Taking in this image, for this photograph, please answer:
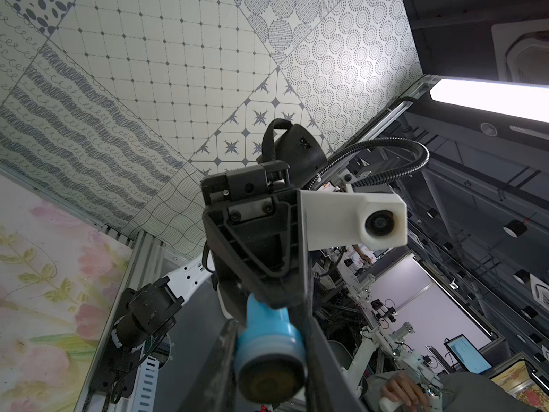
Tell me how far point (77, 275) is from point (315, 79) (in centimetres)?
71.0

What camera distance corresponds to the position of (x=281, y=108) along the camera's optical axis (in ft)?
2.106

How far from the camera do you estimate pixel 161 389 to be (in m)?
0.475

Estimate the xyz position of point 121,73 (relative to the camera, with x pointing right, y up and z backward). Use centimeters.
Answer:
(-34.8, 28.2, -51.8)

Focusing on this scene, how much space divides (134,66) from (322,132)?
51.1cm

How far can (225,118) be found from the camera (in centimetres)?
61.8

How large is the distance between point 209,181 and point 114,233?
64.5 centimetres

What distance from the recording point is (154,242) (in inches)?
28.82

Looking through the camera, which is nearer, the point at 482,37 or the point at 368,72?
the point at 368,72

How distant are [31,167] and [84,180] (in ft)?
0.370

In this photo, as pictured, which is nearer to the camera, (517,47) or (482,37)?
(517,47)

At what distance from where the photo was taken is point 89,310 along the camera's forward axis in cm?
46.3

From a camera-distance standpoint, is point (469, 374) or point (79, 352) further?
point (469, 374)

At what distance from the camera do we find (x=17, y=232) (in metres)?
0.444

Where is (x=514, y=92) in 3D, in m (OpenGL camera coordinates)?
(0.485, 0.215, -0.475)

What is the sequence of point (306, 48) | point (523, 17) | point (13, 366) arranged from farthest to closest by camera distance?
point (523, 17)
point (306, 48)
point (13, 366)

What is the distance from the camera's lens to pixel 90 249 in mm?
542

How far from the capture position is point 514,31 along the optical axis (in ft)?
5.124

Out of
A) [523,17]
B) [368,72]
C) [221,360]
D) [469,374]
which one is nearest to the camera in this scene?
[221,360]

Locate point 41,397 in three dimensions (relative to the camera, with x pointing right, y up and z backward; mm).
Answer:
(-338, -260, -339)

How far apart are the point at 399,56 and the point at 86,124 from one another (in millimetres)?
840

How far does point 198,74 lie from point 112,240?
1.497 feet

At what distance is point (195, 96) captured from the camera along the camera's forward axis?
0.574 metres
